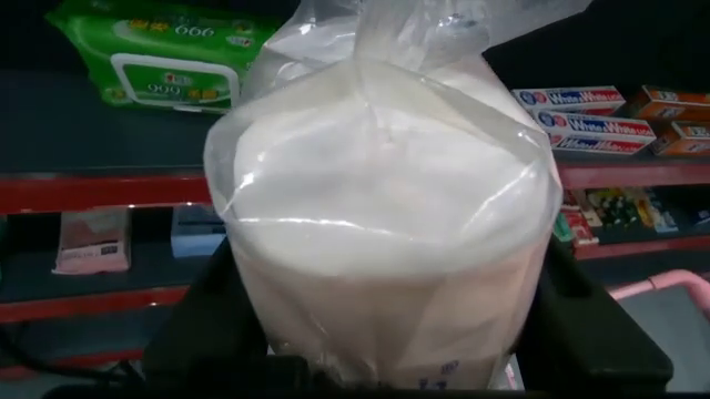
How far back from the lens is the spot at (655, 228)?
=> Roughly 102.5 centimetres from the viewpoint.
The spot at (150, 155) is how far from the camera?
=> Its depth is about 39.8 centimetres.
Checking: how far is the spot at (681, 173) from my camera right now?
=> I'd estimate 61.5 centimetres.
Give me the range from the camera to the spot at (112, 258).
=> The camera is 69.1 centimetres from the spot at (112, 258).
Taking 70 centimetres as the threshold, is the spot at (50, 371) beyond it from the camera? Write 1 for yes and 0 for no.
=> 1
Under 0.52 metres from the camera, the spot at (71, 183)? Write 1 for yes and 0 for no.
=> 1
